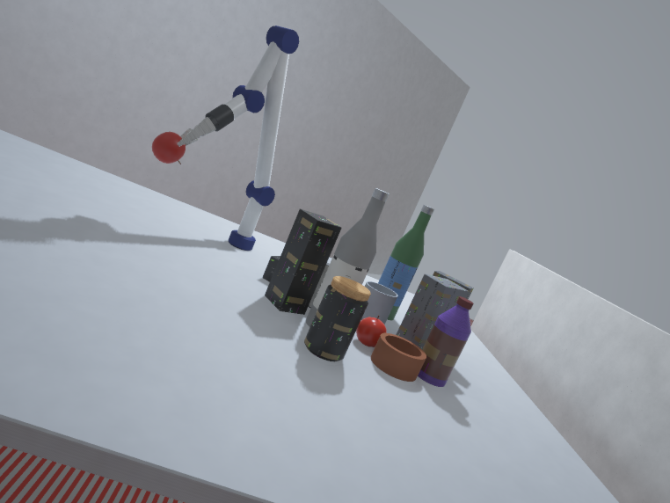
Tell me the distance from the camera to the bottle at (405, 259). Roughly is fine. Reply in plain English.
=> The range from the camera to the bottle at (405, 259) is 122 cm.
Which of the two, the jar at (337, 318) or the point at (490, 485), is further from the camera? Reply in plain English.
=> Between the jar at (337, 318) and the point at (490, 485), the greater distance from the camera belongs to the jar at (337, 318).
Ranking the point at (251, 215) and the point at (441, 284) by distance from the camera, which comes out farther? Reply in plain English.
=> Given the point at (251, 215) and the point at (441, 284), the farther one from the lens is the point at (251, 215).
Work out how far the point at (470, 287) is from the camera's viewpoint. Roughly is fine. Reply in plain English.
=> From where the picture was taken, the point at (470, 287) is about 111 cm away.
